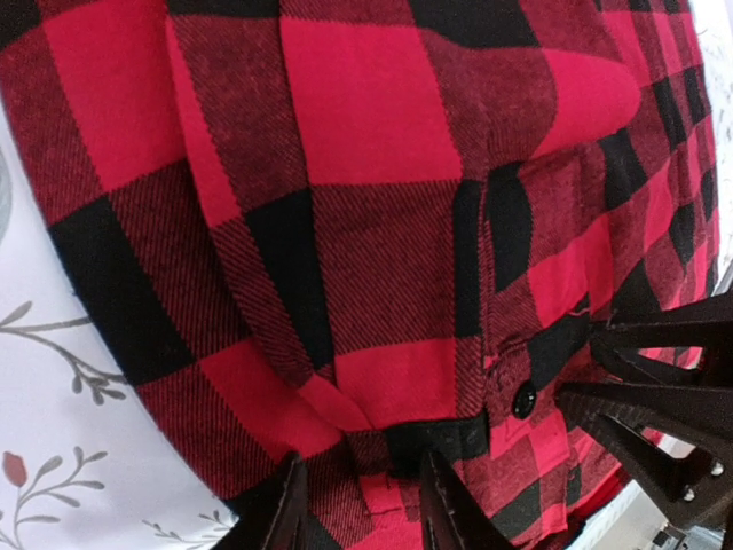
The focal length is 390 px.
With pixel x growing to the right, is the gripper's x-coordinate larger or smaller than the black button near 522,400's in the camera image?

smaller

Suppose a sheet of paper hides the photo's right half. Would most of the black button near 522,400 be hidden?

yes

